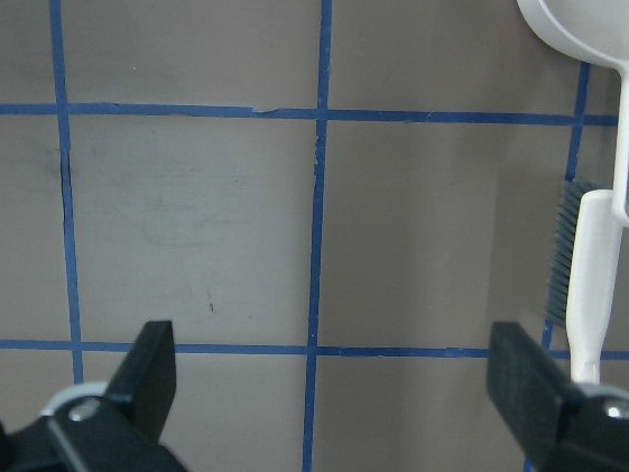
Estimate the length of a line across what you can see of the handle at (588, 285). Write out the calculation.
Real size ~ 4.0 cm
Edge pixels: (569, 282), (614, 289)
Apparent size = sqrt((614 - 569)**2 + (289 - 282)**2) = 46 px
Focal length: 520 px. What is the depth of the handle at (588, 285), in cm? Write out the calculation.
Distance from the camera = focal length * real size / apparent size = 520 * 4.0 / 46 = 45.2 cm
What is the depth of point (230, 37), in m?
0.461
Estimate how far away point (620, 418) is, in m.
0.098
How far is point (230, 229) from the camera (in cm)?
49.3
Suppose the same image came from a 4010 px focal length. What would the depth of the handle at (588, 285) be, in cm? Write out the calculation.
Distance from the camera = focal length * real size / apparent size = 4010 * 4.0 / 46 = 348.7 cm
